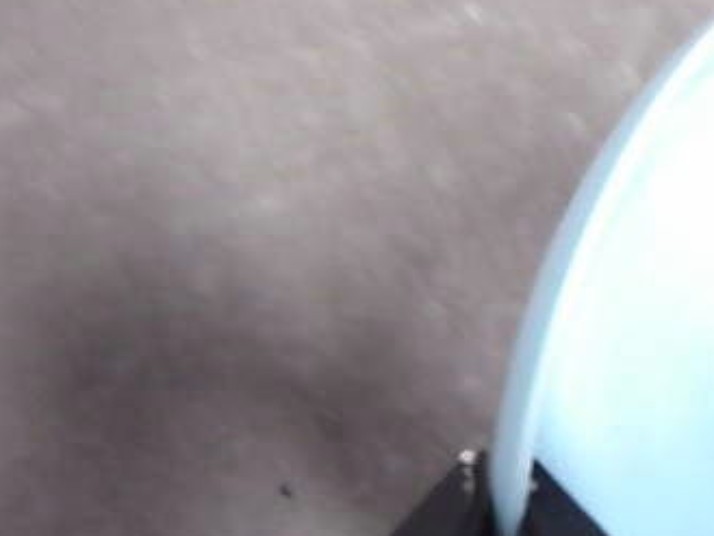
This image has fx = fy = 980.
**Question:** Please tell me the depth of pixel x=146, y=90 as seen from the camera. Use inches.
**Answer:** 15.0 in

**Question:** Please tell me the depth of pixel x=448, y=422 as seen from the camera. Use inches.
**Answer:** 12.8 in

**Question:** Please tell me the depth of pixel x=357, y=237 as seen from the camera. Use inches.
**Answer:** 14.1 in

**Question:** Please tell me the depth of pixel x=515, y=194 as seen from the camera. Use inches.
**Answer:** 14.8 in

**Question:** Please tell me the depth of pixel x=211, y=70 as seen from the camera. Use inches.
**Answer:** 15.4 in

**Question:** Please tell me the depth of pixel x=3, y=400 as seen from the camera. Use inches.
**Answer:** 12.5 in

